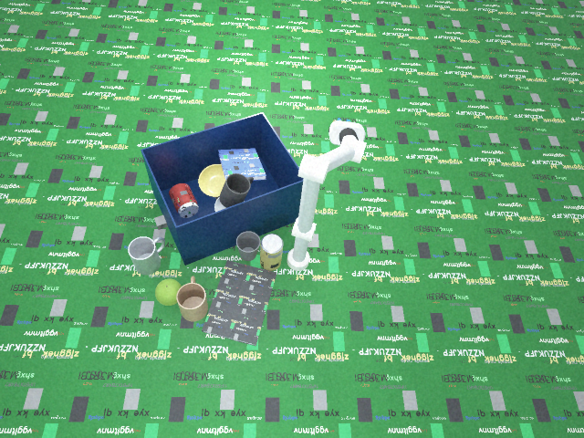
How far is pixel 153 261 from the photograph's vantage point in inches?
53.21

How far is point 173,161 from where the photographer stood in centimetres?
147.0

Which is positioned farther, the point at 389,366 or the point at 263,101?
the point at 263,101

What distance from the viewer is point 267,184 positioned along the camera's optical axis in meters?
1.61

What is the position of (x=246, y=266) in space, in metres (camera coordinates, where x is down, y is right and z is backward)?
(0.147, -0.138, -1.419)

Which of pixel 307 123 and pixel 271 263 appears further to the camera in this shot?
pixel 307 123

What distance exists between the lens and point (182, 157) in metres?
1.48

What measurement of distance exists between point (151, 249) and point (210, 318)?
28.4cm

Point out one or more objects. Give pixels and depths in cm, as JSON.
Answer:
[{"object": "bowl", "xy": [212, 180], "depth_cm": 145.4}, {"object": "book", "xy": [242, 163], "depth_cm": 142.9}, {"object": "mug", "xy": [236, 185], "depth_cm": 136.5}]

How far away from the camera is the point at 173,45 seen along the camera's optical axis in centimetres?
197.2

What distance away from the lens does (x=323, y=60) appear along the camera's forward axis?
6.550 feet

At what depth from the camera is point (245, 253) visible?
138.1 cm

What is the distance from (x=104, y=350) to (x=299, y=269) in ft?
1.96

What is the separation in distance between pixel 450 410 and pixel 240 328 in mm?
612

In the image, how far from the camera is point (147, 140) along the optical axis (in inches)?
65.92

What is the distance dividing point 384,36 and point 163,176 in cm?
125.4

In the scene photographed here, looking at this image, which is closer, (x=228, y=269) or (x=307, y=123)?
(x=228, y=269)

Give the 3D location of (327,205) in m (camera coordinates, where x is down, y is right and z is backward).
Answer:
(-0.045, 0.120, -1.583)
